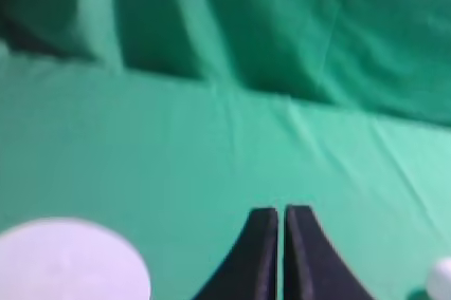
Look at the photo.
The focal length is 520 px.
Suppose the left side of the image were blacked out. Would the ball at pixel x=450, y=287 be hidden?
no
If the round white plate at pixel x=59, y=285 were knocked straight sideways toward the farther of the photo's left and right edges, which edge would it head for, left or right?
right
